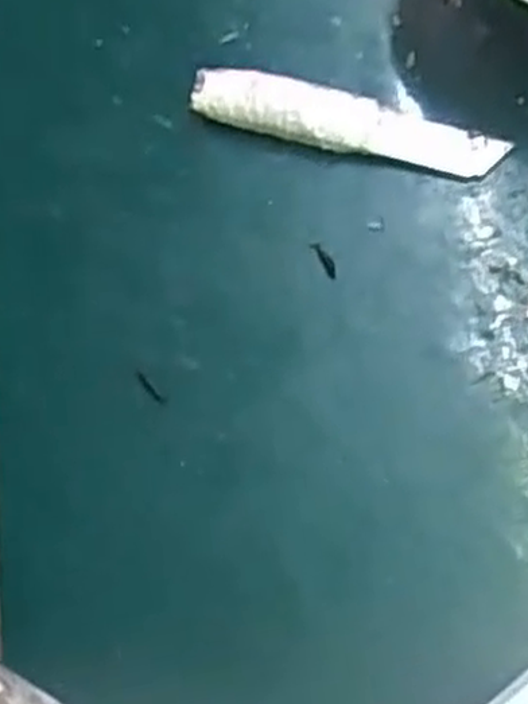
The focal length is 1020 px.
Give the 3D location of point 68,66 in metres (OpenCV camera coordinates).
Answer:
(-0.065, -0.096, 0.359)

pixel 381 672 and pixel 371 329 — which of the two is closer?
pixel 381 672

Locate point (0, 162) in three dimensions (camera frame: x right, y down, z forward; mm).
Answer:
(-85, -61, 345)

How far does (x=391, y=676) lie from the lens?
11.06 inches

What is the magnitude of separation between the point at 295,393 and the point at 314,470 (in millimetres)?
25

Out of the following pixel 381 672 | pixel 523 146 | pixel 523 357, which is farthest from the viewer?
pixel 523 146

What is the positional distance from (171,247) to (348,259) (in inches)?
2.22

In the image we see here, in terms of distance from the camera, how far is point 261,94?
347 millimetres

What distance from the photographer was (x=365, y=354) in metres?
0.320

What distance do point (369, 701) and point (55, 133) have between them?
20.8 centimetres

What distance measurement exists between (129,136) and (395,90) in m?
0.093

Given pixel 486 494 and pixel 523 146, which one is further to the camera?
pixel 523 146

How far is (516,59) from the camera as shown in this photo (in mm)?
357

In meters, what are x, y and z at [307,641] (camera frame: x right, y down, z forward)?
(0.013, 0.083, 0.285)

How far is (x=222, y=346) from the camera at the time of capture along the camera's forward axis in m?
0.317

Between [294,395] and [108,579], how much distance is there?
7.8 centimetres

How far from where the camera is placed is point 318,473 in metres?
0.303

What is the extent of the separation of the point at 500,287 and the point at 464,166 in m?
0.045

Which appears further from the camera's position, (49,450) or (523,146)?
(523,146)

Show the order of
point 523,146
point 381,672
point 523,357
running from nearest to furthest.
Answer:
point 381,672
point 523,357
point 523,146

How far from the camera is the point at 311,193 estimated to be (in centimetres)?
33.9

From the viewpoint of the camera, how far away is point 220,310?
32.3 cm

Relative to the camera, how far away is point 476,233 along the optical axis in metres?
0.334
